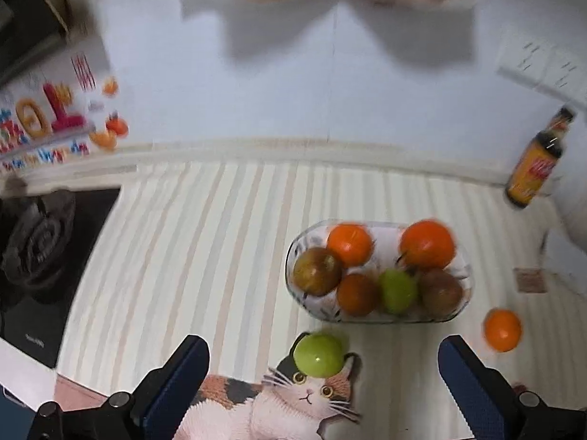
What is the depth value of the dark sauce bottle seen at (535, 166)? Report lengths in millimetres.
The distance between the lens and the dark sauce bottle seen at (535, 166) is 425mm.
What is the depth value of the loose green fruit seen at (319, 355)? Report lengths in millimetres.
The distance between the lens and the loose green fruit seen at (319, 355) is 320mm.
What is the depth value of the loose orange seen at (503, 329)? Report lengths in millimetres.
The distance between the lens and the loose orange seen at (503, 329) is 344mm.
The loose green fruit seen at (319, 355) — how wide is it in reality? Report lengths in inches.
To fit around the loose green fruit seen at (319, 355), the fingers should spread 2.5in.
